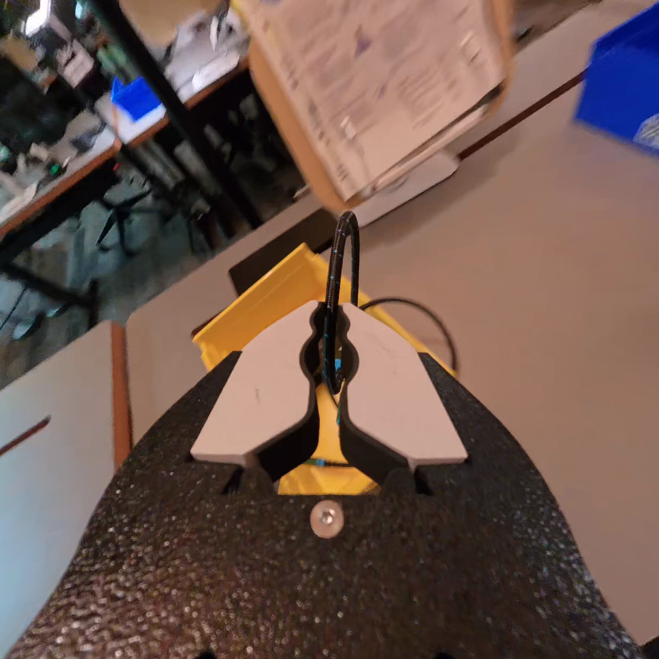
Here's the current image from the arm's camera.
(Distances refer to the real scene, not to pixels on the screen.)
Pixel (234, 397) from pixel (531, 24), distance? roughly 2967 millimetres
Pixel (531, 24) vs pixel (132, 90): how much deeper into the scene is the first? roughly 606 millimetres
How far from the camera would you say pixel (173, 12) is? roughly 1063 millimetres
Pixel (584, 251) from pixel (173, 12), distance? roughly 1615 millimetres
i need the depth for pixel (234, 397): roughly 77 millimetres
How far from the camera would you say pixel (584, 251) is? roughly 378 millimetres
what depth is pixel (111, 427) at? roughly 484 millimetres
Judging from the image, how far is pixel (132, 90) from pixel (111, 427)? roughly 1477 millimetres
